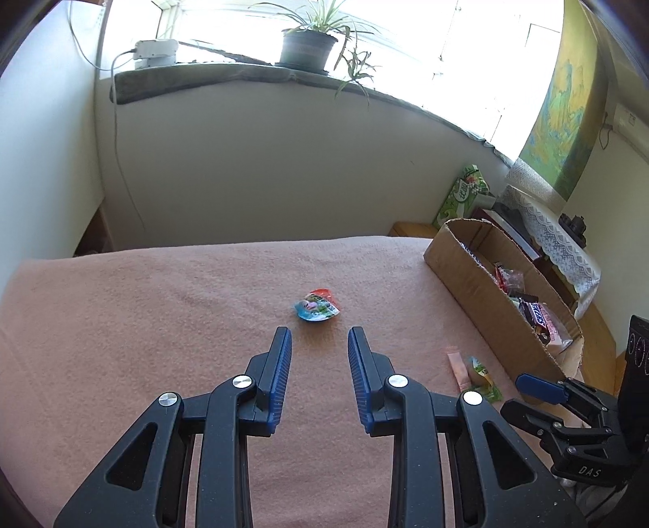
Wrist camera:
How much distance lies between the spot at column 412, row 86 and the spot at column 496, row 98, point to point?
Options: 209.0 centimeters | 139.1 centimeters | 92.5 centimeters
92.5 centimeters
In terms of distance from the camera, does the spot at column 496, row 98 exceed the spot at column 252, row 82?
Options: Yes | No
Yes
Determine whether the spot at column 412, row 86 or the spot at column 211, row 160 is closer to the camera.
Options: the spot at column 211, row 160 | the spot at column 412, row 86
the spot at column 211, row 160
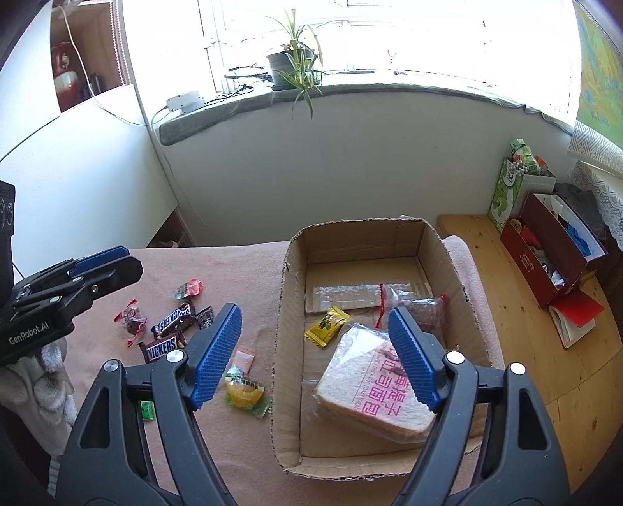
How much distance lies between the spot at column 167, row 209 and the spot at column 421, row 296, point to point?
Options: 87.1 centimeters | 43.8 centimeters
87.1 centimeters
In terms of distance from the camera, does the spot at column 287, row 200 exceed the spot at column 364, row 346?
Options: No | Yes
Yes
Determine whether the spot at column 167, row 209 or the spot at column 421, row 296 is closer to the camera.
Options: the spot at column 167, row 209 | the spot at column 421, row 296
the spot at column 421, row 296
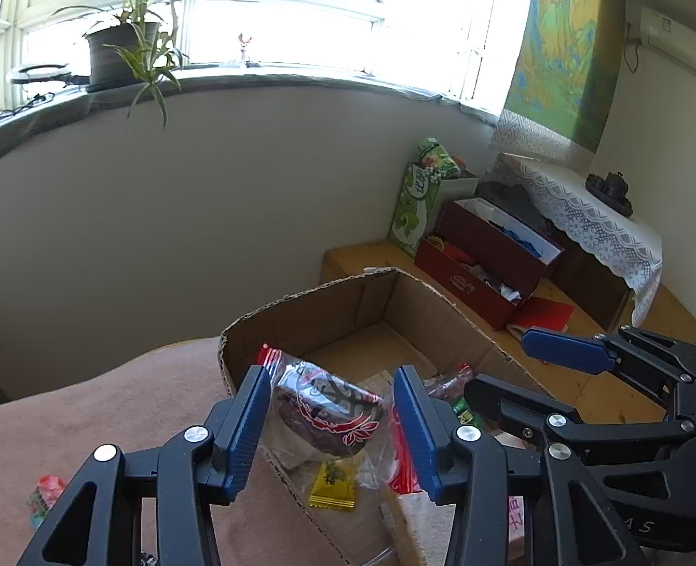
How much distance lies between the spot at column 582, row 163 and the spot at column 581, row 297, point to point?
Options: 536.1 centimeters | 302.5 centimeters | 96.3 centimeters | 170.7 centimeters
96.3 centimeters
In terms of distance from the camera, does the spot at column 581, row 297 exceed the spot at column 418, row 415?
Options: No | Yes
Yes
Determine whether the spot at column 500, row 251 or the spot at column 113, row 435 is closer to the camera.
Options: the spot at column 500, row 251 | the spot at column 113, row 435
the spot at column 113, row 435
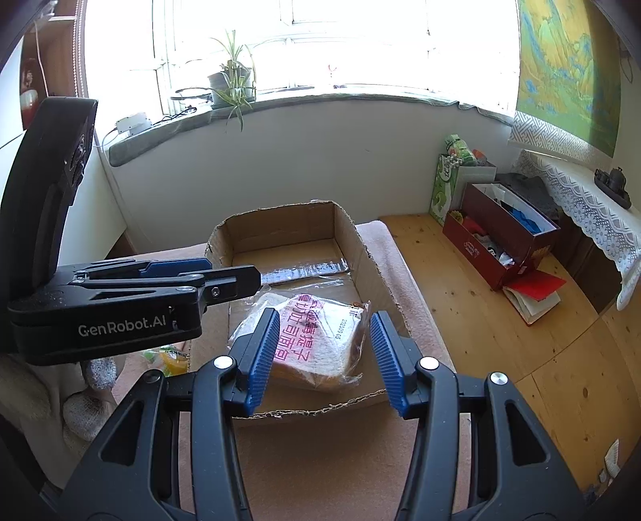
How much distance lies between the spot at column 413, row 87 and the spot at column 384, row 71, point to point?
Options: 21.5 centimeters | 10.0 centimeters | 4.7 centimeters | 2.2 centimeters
21.5 centimeters
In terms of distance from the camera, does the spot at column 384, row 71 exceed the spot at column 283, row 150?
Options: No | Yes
Yes
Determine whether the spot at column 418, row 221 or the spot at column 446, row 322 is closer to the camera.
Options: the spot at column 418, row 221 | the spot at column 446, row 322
the spot at column 446, row 322
